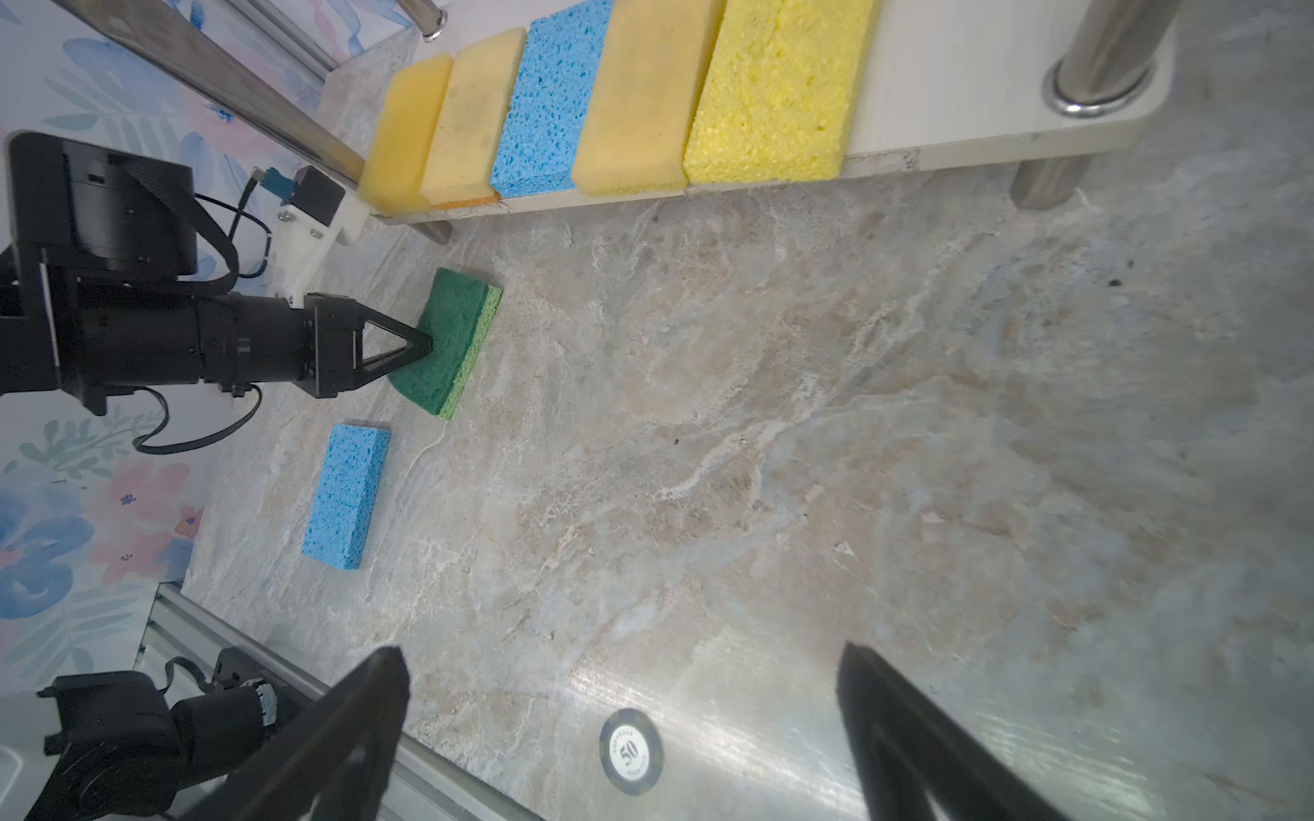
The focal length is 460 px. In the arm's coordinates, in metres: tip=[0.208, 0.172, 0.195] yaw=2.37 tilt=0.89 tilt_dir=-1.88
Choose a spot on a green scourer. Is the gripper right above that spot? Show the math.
Green scourer: pixel (456, 341)
Where the gripper would land: (780, 605)
Error right in the image ≈ -0.247 m
Error up in the image ≈ 0.194 m
Image right, in the arm's axes = (cos(yaw), sin(yaw)) = (cos(2.37), sin(2.37)) = (-0.717, 0.697)
Image up, in the arm's axes = (-sin(yaw), cos(yaw)) = (-0.697, -0.717)
Move = error right × image right + error up × image up = -0.247 × (-0.717, 0.697) + 0.194 × (-0.697, -0.717) = (0.042, -0.311) m
New position = tip + move = (0.208, 0.172) + (0.042, -0.311) = (0.250, -0.139) m
Distance to move = √(0.042² + (-0.311)²) = 0.314 m
Lined up (within 0.02 m)? 0.314 ≥ 0.02, so no
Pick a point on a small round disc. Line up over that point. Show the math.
Small round disc: pixel (630, 751)
Where the gripper would land: (780, 605)
Error right in the image ≈ -0.092 m
Error up in the image ≈ -0.077 m
Image right, in the arm's axes = (cos(yaw), sin(yaw)) = (cos(2.37), sin(2.37)) = (-0.717, 0.697)
Image up, in the arm's axes = (-sin(yaw), cos(yaw)) = (-0.697, -0.717)
Move = error right × image right + error up × image up = -0.092 × (-0.717, 0.697) + (-0.077) × (-0.697, -0.717) = (0.120, -0.009) m
New position = tip + move = (0.208, 0.172) + (0.120, -0.009) = (0.328, 0.163) m
Distance to move = √(0.120² + (-0.009)²) = 0.120 m
Lined up to begin with (within 0.02 m)? 0.120 ≥ 0.02, so no
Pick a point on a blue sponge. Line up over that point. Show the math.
Blue sponge: pixel (348, 494)
Where the gripper would land: (780, 605)
Error right in the image ≈ -0.374 m
Error up in the image ≈ 0.080 m
Image right, in the arm's axes = (cos(yaw), sin(yaw)) = (cos(2.37), sin(2.37)) = (-0.717, 0.697)
Image up, in the arm's axes = (-sin(yaw), cos(yaw)) = (-0.697, -0.717)
Move = error right × image right + error up × image up = -0.374 × (-0.717, 0.697) + 0.080 × (-0.697, -0.717) = (0.212, -0.318) m
New position = tip + move = (0.208, 0.172) + (0.212, -0.318) = (0.420, -0.146) m
Distance to move = √(0.212² + (-0.318)²) = 0.382 m
Lined up to begin with (within 0.02 m)? 0.382 ≥ 0.02, so no
